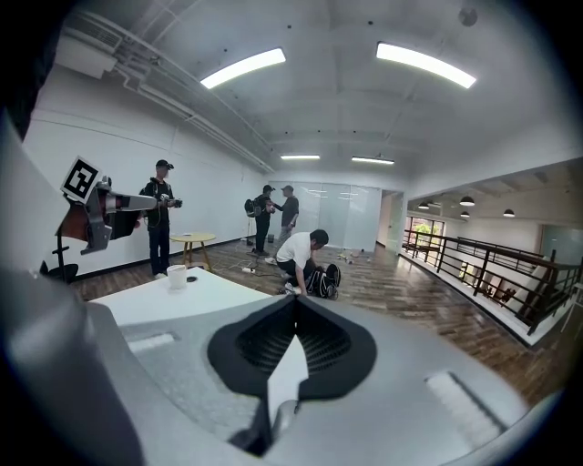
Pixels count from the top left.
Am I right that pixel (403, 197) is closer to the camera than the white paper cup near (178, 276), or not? no
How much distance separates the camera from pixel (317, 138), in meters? Roughly 3.542 meters from the viewpoint.
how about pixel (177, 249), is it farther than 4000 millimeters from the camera no
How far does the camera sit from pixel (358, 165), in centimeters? It's roughly 421.9 centimeters from the lens.
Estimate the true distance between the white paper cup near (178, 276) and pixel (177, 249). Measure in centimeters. I get 281.1 centimeters.
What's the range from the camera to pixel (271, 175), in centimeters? Its depth is about 513.9 centimeters.
